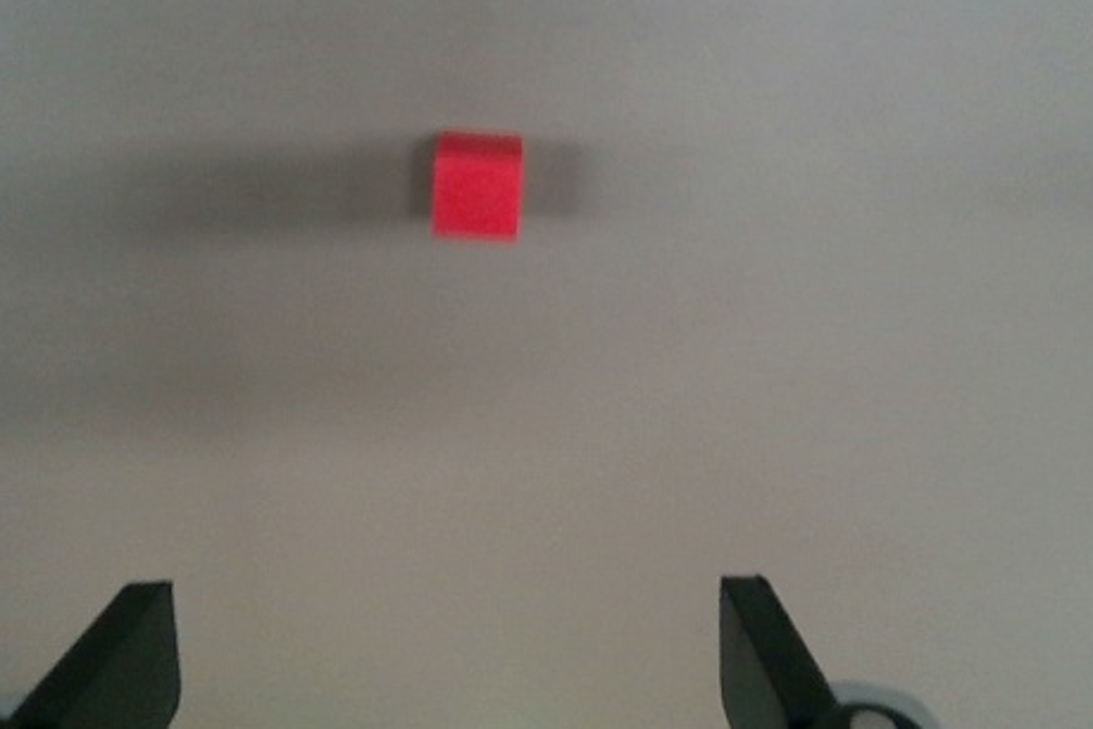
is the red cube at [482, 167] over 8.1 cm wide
No
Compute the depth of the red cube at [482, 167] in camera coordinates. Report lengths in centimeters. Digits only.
37.6
